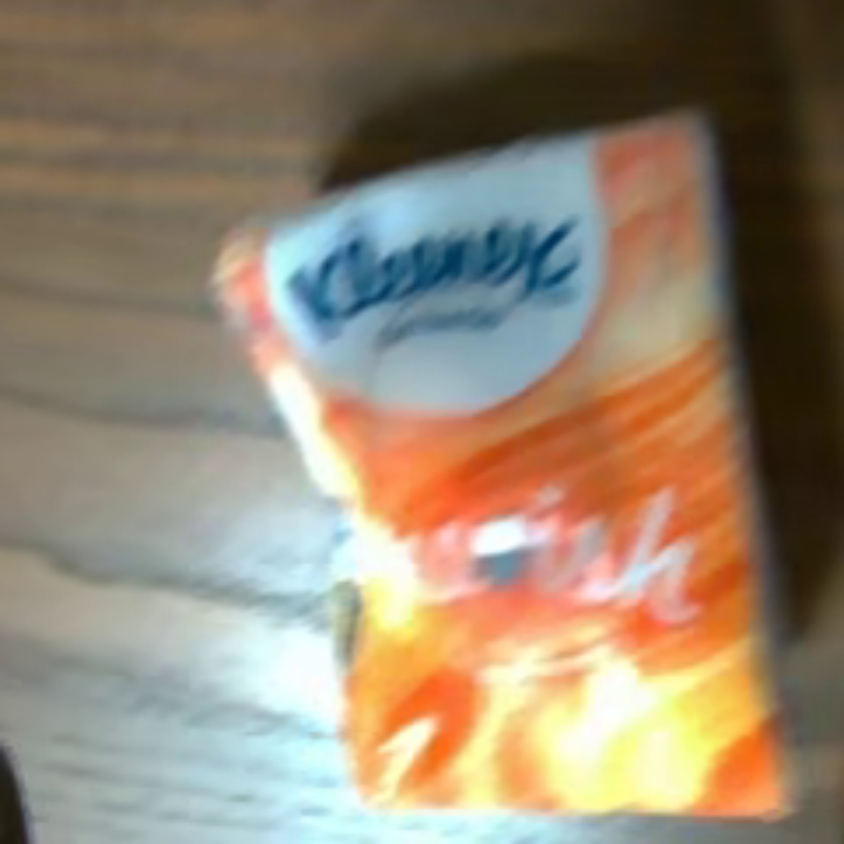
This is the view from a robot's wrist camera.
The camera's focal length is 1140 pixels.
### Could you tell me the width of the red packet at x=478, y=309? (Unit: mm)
43 millimetres

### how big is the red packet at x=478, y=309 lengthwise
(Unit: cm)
7.0 centimetres

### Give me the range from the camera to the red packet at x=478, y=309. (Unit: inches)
4.5 inches

